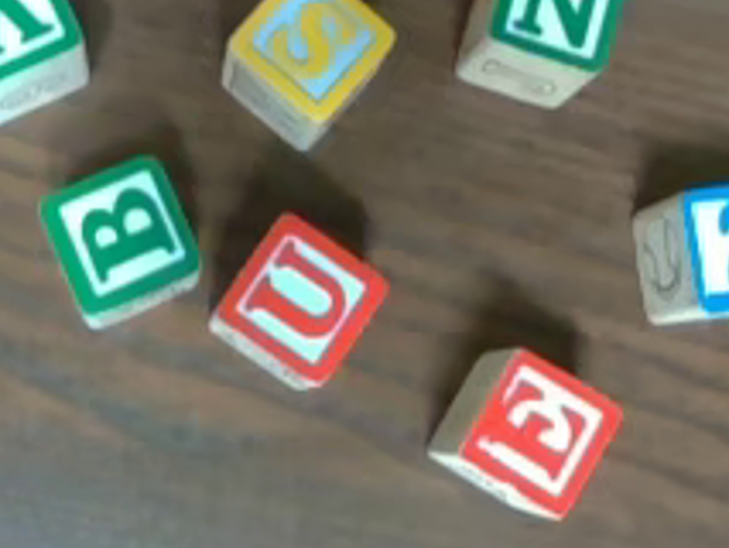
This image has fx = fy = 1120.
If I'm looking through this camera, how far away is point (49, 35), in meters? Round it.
0.25 m
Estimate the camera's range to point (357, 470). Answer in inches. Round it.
11 in
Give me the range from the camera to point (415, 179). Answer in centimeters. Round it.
30 cm
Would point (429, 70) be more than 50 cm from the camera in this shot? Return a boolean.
false
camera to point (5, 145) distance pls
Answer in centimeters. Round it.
28 cm
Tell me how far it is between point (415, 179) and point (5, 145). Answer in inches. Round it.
4 in
